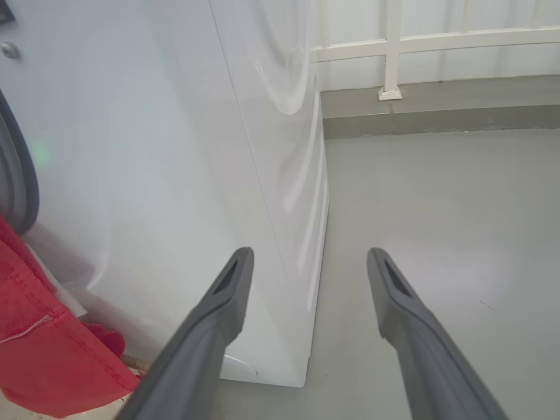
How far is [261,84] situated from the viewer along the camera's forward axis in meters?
0.213

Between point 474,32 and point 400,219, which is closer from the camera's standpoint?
point 400,219

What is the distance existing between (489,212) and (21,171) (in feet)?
2.388

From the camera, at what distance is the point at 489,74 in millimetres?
919

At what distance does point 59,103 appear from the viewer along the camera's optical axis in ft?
0.541

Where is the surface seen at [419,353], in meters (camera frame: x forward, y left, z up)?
(0.059, -0.030, -0.031)

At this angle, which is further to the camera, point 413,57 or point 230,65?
point 413,57

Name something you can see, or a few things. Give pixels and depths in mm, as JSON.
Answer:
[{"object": "white rail", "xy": [482, 37], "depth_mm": 771}]

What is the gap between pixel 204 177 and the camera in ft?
0.520

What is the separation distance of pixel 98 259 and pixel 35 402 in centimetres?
19.8

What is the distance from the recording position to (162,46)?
4.64 inches

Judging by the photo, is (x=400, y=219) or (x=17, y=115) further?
(x=400, y=219)

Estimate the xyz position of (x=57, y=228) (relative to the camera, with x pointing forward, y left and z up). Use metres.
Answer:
(0.257, 0.194, -0.017)

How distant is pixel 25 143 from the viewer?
0.198 m

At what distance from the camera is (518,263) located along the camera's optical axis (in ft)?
1.529

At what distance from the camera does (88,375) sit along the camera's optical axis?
30.4 centimetres

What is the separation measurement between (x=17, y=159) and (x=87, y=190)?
5.2 cm
